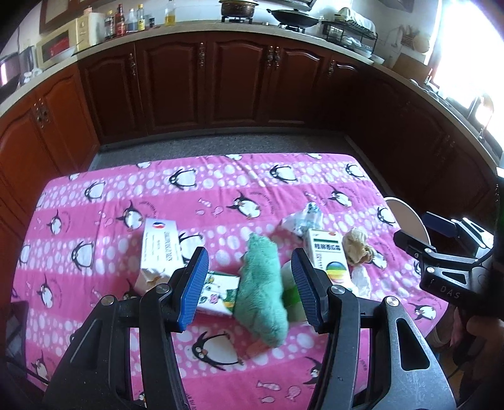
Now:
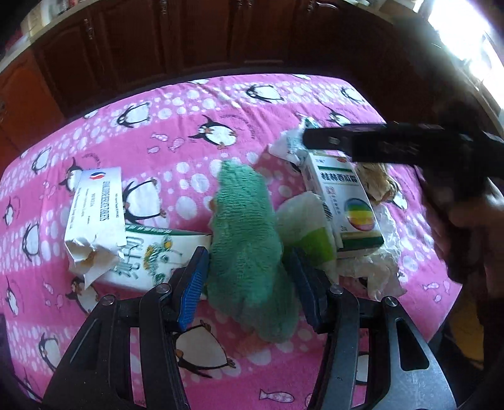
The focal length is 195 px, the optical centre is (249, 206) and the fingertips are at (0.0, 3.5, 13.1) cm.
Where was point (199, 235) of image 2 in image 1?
[231, 276]
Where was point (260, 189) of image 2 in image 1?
[273, 252]
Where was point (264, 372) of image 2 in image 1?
[262, 369]
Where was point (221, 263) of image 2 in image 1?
[245, 294]
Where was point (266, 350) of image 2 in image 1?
[265, 355]
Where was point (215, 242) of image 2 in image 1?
[242, 281]
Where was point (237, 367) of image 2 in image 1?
[244, 365]
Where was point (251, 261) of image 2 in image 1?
[263, 293]
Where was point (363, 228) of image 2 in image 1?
[337, 281]
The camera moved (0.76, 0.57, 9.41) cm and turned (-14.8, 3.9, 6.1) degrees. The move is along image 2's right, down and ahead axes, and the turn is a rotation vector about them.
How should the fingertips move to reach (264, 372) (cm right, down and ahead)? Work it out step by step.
Match in image 1: (262, 369)
Lens distortion: too large to triangulate
Estimated depth ≈ 11.2 cm
Right of the camera ≈ 1.2 cm
Down from the camera ≈ 13.1 cm
Offset = (right, down, depth) - fingertips = (1.2, 13.1, 11.2) - (0.0, 3.5, 13.1) = (1.2, 9.6, -1.9) cm
Between the fingers? no
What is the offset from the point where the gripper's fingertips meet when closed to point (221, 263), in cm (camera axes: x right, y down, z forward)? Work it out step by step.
Match in image 1: (245, 294)
Lens distortion: too large to triangulate
Estimated depth ≈ 11.4 cm
Right of the camera ≈ -1.7 cm
Down from the camera ≈ 3.5 cm
Offset = (right, down, depth) - fingertips = (-1.7, 3.5, 11.4) - (0.0, 3.5, 13.1) = (-1.7, 0.0, -1.7) cm
Between the fingers? yes
